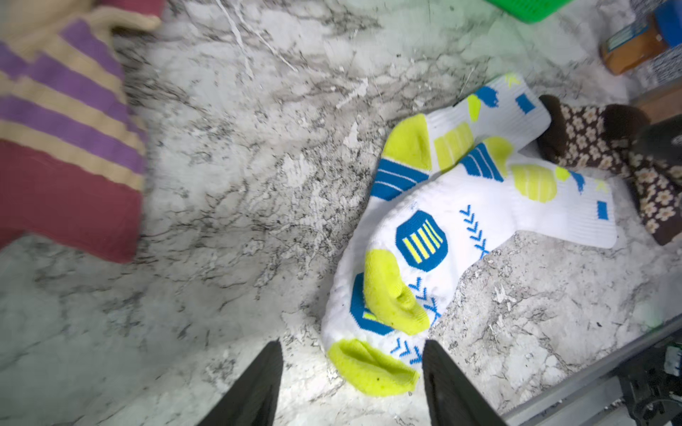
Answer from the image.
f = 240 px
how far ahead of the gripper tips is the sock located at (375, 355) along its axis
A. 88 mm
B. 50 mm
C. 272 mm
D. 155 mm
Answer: B
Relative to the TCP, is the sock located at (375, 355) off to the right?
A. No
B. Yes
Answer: B
